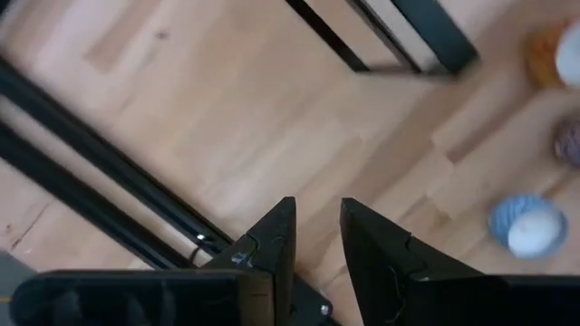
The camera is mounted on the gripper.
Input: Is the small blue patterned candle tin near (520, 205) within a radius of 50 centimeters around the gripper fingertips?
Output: yes
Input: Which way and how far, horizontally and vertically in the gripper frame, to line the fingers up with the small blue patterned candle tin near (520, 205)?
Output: right: 22.2 centimeters and down: 8.4 centimeters
